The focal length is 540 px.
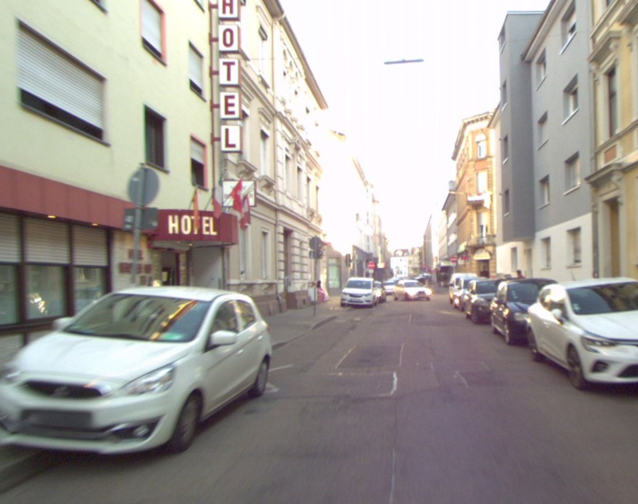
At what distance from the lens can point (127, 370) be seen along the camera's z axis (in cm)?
513

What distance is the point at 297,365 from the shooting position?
35.9 ft

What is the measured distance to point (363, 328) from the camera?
717 inches

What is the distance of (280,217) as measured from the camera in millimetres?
24433

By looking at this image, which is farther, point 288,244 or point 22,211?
point 288,244

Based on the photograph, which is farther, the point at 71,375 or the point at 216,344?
the point at 216,344

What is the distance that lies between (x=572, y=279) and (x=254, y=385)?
589 inches

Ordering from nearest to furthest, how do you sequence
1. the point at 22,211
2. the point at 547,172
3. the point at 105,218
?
the point at 22,211 → the point at 105,218 → the point at 547,172

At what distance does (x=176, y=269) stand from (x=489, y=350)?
8.22m

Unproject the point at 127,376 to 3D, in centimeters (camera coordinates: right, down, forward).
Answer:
(-163, 112, 503)

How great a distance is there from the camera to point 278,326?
1866 cm

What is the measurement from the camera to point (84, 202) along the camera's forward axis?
1028cm

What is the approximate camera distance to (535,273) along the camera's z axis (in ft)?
79.7

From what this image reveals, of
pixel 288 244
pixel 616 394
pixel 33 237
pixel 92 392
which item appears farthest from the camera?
pixel 288 244

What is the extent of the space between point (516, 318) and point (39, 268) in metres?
9.03

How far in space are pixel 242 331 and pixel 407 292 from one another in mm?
29868

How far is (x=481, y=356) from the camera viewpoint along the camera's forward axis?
35.0 ft

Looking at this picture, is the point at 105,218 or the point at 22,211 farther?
the point at 105,218

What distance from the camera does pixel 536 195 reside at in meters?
24.0

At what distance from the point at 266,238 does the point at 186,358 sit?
58.6ft

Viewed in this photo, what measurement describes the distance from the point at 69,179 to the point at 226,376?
5.99 m

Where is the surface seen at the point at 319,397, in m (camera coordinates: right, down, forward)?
(0.07, 2.13, 7.79)

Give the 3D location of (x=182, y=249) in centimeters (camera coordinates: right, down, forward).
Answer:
(-337, -2, 1475)
